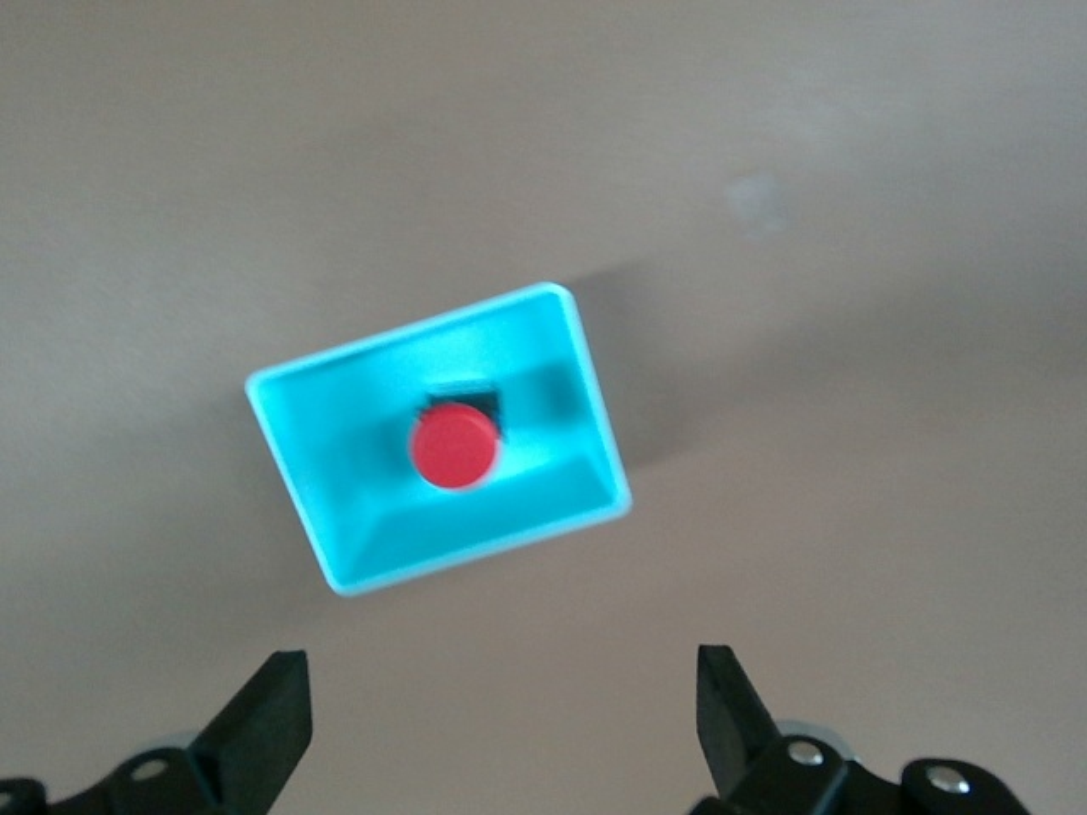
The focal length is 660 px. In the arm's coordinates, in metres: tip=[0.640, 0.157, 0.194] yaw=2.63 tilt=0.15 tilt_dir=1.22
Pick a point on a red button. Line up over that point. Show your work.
Red button: at (454, 440)
Spot straight below the gripper: (520, 438)
Offset right in the picture ≈ -0.026 m
Offset up in the picture ≈ 0.023 m
Picture right, in the arm's axes = (cos(yaw), sin(yaw)) = (cos(2.63), sin(2.63)) = (-0.872, 0.490)
Picture up, in the arm's axes = (-sin(yaw), cos(yaw)) = (-0.490, -0.872)
Move = offset right · picture right + offset up · picture up = -0.026 · (-0.872, 0.490) + 0.023 · (-0.490, -0.872) = (0.011, -0.033) m
New position = tip + move = (0.640, 0.157) + (0.011, -0.033) = (0.651, 0.124) m
Length of the move = √(0.011² + (-0.033)²) = 0.035 m
Already lined up (within 0.02 m)? 0.035 ≥ 0.02, so no
